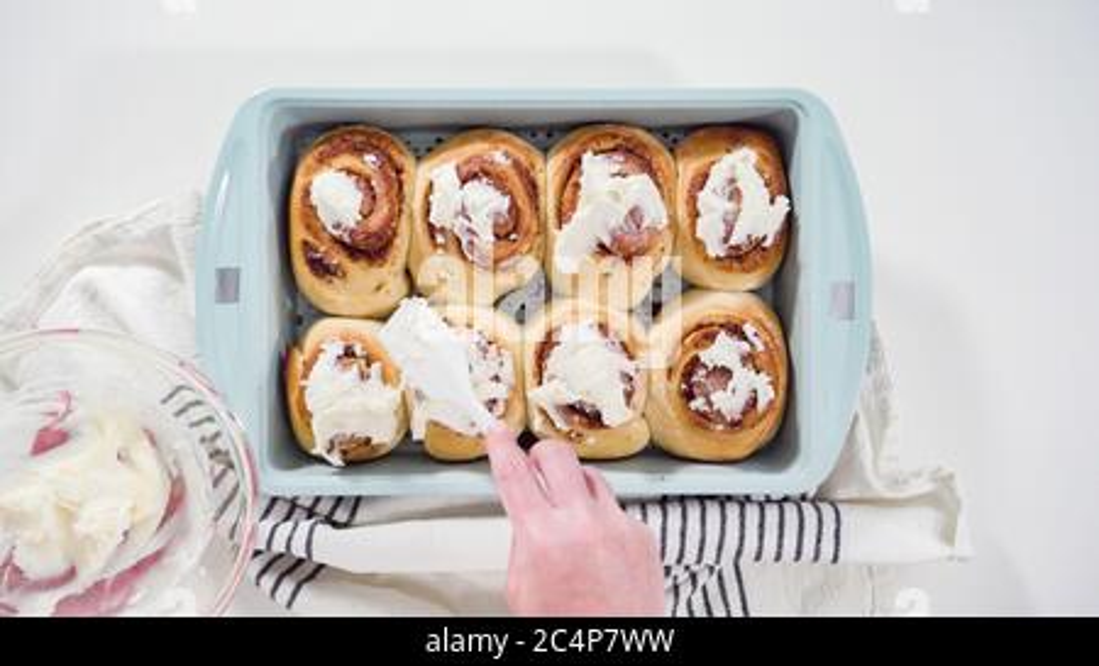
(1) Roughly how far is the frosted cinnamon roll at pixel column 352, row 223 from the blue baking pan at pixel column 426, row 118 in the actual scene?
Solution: Approximately 7.8 centimetres.
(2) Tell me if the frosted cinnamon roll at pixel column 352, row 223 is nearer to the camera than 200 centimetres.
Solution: Yes.
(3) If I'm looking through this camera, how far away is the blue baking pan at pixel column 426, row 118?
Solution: Approximately 94.6 centimetres.
